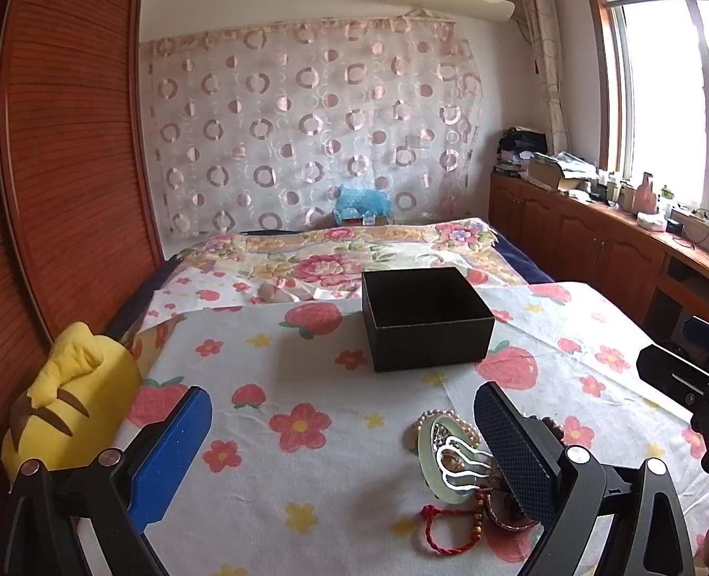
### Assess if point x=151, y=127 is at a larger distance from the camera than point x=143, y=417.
Yes

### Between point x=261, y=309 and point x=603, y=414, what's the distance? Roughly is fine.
Approx. 46 cm

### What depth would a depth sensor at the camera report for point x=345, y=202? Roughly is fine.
Approx. 218 cm

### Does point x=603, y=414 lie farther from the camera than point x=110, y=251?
No

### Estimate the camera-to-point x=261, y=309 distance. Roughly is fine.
Approx. 45 cm

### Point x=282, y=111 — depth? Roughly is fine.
Approx. 186 cm

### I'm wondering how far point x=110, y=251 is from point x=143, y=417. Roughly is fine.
Approx. 89 cm

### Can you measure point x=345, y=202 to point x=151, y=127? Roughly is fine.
Approx. 149 cm

